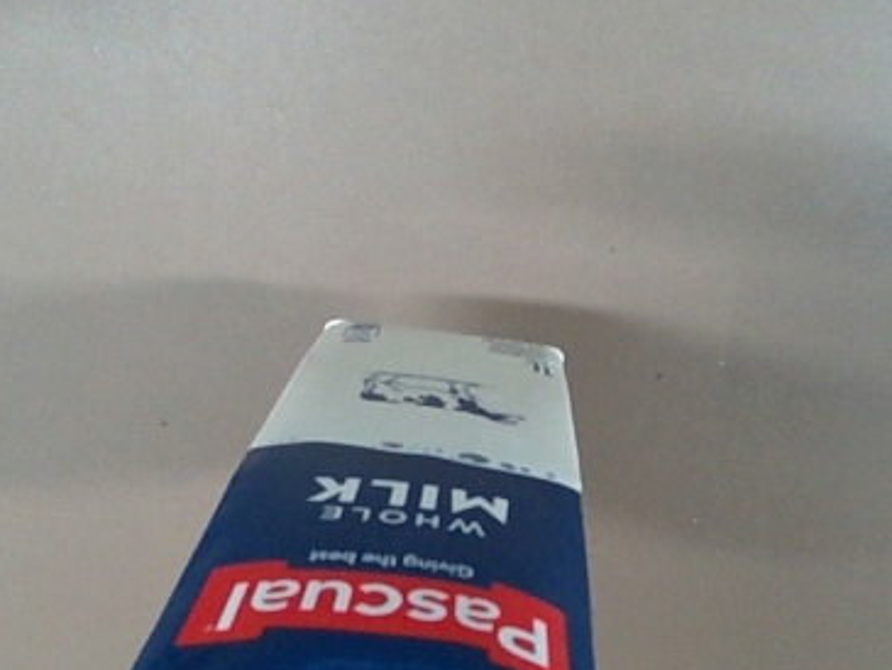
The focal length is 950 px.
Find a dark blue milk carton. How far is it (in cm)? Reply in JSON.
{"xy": [365, 666], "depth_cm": 12.3}
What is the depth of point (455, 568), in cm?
14.5
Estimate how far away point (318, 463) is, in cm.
17.5
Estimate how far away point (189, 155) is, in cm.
37.9
